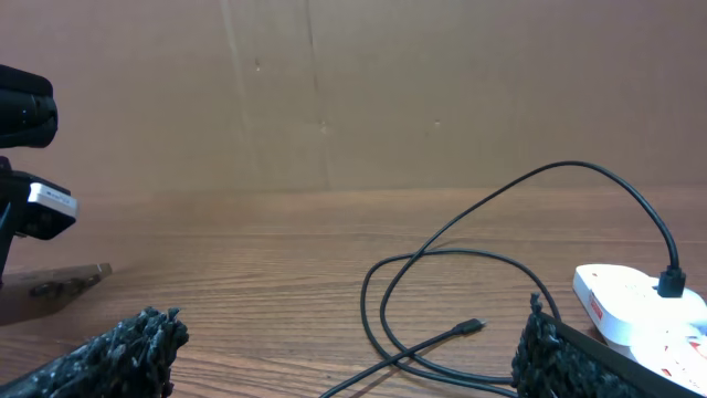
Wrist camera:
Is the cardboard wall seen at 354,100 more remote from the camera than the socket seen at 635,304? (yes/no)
yes

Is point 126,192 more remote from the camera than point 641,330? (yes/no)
yes

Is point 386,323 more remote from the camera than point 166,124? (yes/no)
no

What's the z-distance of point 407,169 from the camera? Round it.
24 in

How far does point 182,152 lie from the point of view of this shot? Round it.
27 in

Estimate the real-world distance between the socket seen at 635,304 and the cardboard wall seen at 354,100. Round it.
18 in

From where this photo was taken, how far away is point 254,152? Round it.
26 in

